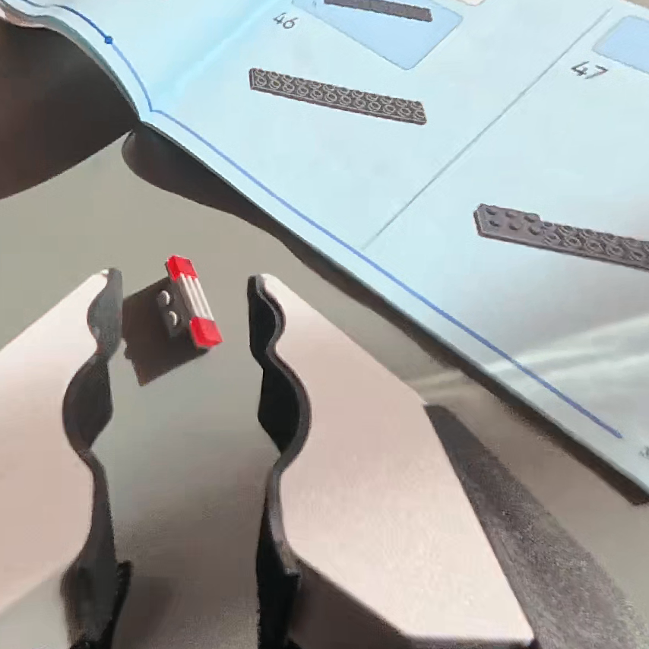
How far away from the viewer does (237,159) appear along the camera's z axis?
0.208 metres

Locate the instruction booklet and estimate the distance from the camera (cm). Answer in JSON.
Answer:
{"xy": [451, 117], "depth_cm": 21.0}

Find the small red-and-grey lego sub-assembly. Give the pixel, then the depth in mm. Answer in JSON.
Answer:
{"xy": [188, 302], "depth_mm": 181}

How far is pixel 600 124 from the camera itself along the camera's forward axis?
8.06 inches

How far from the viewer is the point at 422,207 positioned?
197mm

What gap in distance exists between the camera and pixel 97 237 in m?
0.205

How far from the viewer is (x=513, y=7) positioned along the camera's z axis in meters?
0.227

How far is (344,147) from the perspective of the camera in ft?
0.684

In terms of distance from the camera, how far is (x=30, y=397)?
0.087m
